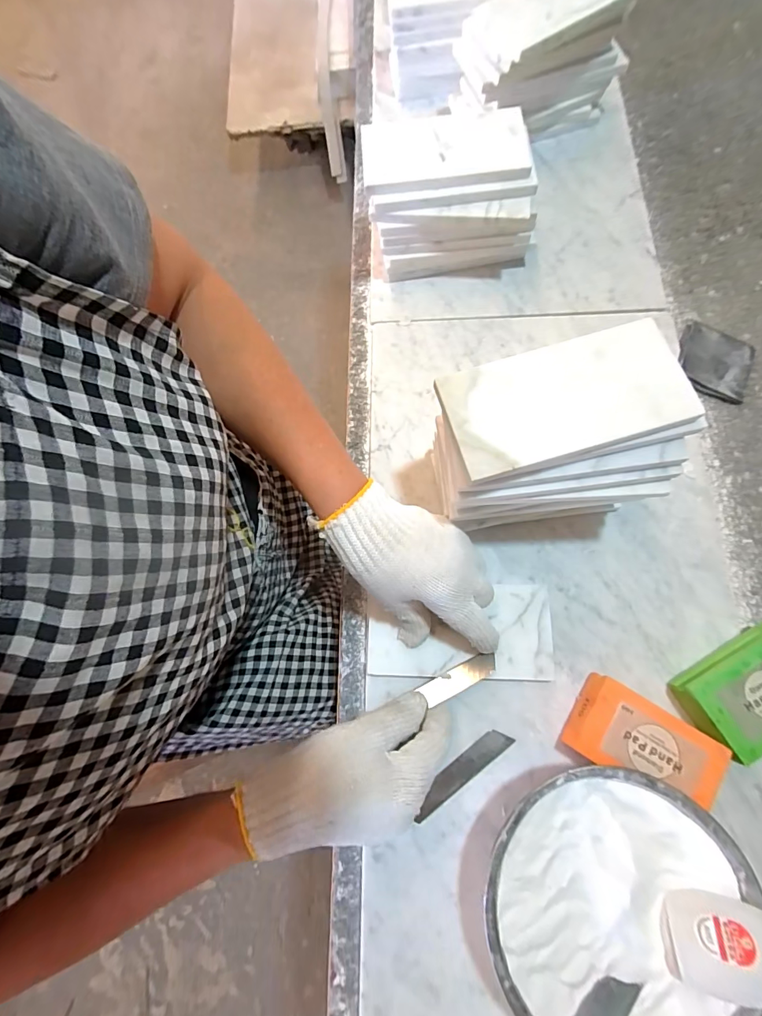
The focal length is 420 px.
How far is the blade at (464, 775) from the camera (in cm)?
32.4
